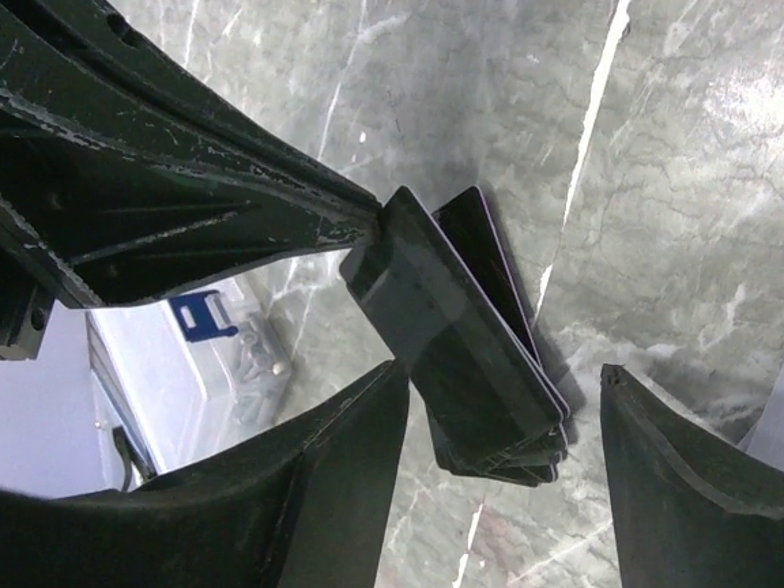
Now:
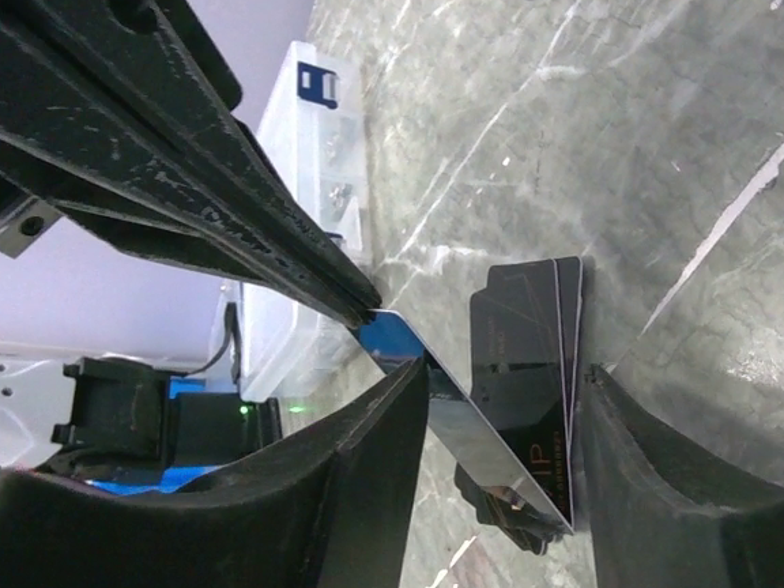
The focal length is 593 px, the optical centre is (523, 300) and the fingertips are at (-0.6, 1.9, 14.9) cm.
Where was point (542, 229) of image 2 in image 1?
[426, 181]
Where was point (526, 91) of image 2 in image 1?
[355, 62]
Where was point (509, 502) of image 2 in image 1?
[503, 454]
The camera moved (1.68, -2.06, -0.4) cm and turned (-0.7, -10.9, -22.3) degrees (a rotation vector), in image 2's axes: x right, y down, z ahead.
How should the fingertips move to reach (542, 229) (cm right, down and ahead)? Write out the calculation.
Same point in image 1: (426, 181)
Lens distortion: small
With the camera's turn undone = (426, 181) rotated by (0.7, 10.9, 22.3) degrees = (590, 168)
Parallax in y = 168 − 229 = -61 px
Pixels from centre = 168 − 300 = -132 px
Depth = (focal length × move down − pixels from centre × move ahead) / parallax = (593 × (-2.06) − (-132) × (-0.4)) / (-61) = (-1221.58 − 52.8) / (-61) = -1274.38 / (-61) = 20.9 cm
Right of the camera = (x − centre x) × depth / focal length = (542 − 523) × 20.9 / 593 = 0.7 cm
Down from the camera = (y − centre y) × depth / focal length = (229 − 300) × 20.9 / 593 = -2.5 cm
Offset = (right, down, depth) − fingertips = (0.7, -2.5, 20.9) − (-0.6, 1.9, 14.9) = (1.3, -4.4, 6.0) cm
Between the fingers? no
